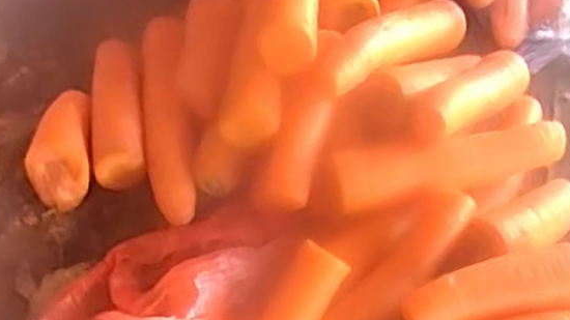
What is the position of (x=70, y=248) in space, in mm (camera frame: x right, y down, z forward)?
(-156, 65, 602)

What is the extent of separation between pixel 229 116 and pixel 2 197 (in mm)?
189

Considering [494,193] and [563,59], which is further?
[563,59]

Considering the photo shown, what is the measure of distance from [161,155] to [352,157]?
0.15 metres

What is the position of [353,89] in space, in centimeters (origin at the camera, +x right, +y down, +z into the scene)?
(5.2, -5.3, 60.3)

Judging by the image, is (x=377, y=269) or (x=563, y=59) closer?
(x=377, y=269)

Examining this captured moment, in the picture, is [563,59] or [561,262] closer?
[561,262]

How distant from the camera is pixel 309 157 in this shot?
1.918 feet

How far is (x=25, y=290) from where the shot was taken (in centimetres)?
57.2

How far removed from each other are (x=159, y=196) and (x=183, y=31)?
15.6 centimetres

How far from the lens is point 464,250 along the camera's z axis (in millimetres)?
532

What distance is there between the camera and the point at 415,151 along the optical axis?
0.59 m

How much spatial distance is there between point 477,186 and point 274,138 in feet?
0.51

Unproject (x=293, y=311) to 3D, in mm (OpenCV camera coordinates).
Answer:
(6, 97, 516)

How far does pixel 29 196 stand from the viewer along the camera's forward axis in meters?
0.64

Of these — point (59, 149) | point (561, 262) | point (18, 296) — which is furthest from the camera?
point (59, 149)

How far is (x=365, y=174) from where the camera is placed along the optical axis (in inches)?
22.84

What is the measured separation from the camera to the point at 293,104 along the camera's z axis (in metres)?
0.59

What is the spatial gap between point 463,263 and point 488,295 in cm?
3.2

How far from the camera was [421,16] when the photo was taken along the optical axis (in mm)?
700

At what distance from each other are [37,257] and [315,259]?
216 mm

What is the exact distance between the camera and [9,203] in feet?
2.06

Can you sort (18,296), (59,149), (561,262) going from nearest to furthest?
(561,262), (18,296), (59,149)
